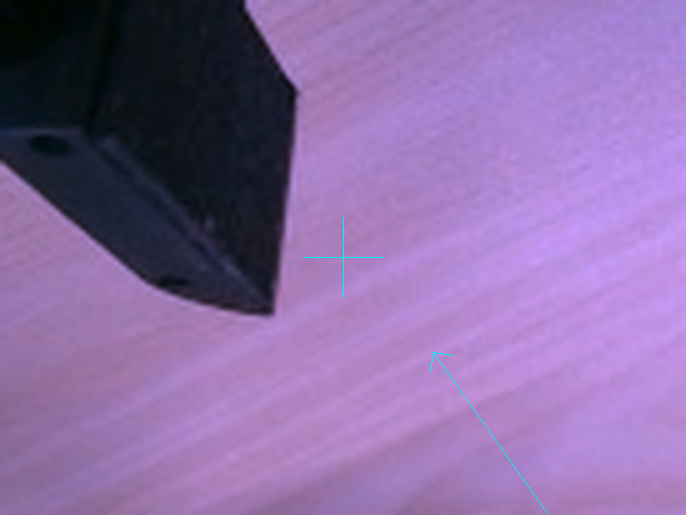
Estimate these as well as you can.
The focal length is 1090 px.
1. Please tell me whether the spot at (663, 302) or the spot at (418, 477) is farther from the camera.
the spot at (418, 477)
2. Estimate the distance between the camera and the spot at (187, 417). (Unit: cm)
21.1 cm
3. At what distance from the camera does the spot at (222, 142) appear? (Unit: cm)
10.2 cm
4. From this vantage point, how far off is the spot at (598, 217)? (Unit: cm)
16.5 cm
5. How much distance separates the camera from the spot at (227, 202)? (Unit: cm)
10.3 cm
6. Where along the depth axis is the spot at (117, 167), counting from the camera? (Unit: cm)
8.7 cm
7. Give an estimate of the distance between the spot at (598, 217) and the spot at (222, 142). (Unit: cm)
8.1 cm
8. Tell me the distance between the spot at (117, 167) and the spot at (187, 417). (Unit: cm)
12.9 cm
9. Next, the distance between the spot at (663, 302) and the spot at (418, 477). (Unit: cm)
6.1 cm
